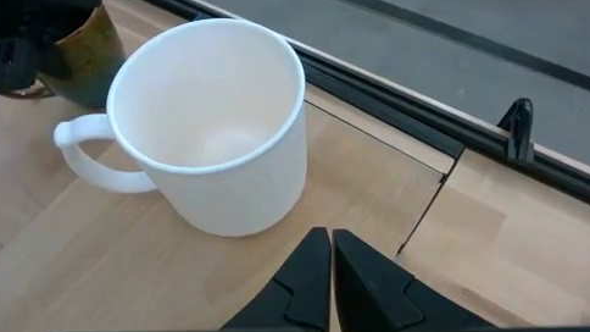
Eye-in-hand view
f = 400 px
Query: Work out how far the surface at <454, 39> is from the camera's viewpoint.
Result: Close to 67.7 inches.
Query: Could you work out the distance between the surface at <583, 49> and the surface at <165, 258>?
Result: I'd say 78.2 inches.
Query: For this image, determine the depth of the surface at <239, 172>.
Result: It's 6.7 inches away.
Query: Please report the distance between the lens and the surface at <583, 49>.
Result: 64.8 inches, roughly.
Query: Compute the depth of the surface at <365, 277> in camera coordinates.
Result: Estimated at 3.0 inches.
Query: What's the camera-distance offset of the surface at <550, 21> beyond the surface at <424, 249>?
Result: Approximately 53.6 inches.
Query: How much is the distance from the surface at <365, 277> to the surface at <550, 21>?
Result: Looks like 82.9 inches.
